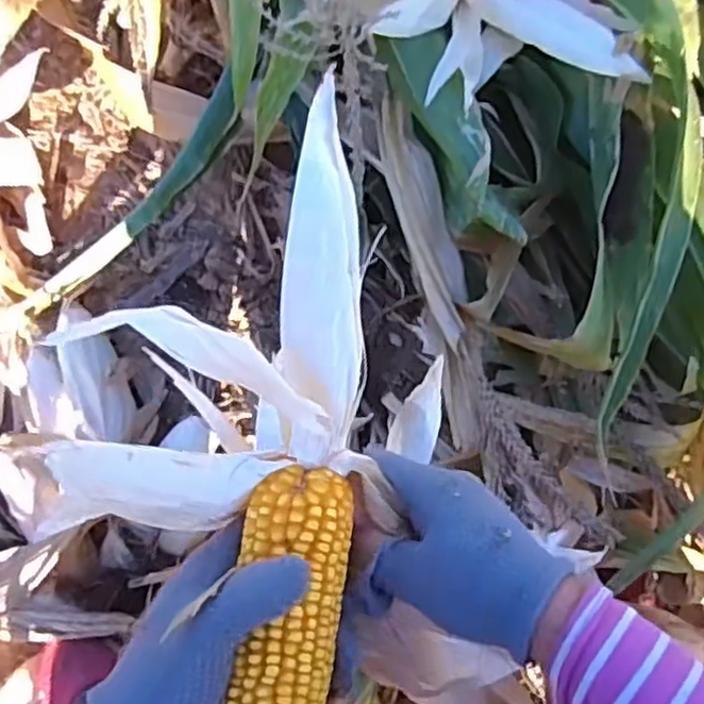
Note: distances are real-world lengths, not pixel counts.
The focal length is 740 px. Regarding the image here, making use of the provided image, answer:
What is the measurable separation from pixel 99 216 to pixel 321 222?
0.752m

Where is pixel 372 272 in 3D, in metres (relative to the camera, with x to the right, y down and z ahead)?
(0.028, -0.098, 0.925)

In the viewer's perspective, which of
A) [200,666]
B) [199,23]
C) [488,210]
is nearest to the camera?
[200,666]

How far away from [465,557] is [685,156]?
0.479m

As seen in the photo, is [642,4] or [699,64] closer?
[642,4]

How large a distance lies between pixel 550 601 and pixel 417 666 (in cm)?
11.2

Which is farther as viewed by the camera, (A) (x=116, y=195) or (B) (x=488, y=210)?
(A) (x=116, y=195)

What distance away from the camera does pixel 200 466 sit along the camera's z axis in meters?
0.356

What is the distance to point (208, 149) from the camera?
850 millimetres

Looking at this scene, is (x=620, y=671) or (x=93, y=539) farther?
(x=93, y=539)

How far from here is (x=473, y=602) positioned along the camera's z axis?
0.333 m

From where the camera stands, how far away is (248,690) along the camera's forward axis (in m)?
0.307

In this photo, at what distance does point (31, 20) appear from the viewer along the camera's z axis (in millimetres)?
1084

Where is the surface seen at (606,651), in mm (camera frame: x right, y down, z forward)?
(115, 135, 319)

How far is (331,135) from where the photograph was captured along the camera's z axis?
1.149ft

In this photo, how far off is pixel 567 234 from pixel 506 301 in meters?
0.140

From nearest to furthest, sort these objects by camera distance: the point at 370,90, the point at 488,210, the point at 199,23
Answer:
the point at 488,210
the point at 370,90
the point at 199,23

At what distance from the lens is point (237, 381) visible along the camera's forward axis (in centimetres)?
30.3

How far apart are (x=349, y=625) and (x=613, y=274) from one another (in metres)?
0.425

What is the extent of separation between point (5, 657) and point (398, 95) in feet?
2.361

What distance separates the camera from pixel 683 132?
63.0cm

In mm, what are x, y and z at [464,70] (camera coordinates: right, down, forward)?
(100, -247, 656)

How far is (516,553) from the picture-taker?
338 millimetres
